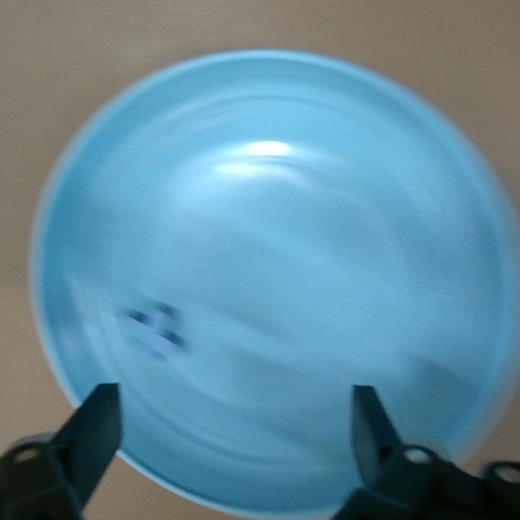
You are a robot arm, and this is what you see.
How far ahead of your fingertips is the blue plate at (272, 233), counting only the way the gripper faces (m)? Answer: ~0.040 m
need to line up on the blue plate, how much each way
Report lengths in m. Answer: 0.014 m right / 0.064 m up
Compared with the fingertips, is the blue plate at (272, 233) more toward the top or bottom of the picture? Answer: top
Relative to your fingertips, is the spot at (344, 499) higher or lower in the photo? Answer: lower
